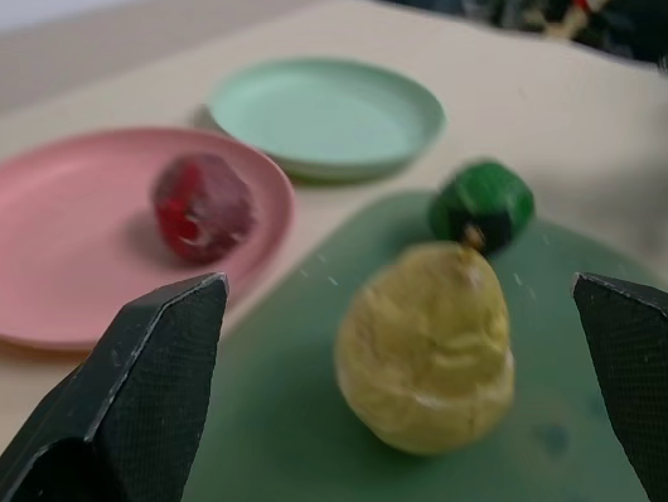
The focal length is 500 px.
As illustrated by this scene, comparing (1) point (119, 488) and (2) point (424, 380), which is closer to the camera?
(1) point (119, 488)

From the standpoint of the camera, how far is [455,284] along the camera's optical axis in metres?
0.157

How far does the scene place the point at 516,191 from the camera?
0.263 metres

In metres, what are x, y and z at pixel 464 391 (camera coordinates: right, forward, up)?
(0.043, 0.161, -0.046)

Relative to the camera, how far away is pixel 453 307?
0.156 meters

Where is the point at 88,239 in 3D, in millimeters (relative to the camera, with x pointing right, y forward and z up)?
(-141, 292, 7)

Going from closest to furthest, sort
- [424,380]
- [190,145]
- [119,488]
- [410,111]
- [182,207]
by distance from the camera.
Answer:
[119,488]
[424,380]
[182,207]
[190,145]
[410,111]

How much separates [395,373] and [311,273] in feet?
0.408

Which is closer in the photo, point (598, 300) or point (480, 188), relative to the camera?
point (598, 300)

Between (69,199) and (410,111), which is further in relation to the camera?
(410,111)

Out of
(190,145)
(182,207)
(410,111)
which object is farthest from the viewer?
(410,111)

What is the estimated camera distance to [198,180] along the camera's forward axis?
0.260m

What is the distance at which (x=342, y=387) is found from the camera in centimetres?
18.1

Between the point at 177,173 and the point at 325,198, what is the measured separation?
0.110 m

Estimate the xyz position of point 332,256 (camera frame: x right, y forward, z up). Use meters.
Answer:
(-0.001, 0.291, -0.003)

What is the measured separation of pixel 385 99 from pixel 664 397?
419 mm

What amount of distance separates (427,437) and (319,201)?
0.660ft

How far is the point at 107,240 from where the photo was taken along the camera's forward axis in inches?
11.50

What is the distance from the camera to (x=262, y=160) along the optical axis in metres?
0.327

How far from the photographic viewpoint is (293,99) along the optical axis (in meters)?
0.448

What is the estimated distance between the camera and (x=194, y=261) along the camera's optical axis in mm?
276

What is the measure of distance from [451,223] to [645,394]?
19.6 centimetres

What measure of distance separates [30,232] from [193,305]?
0.842ft
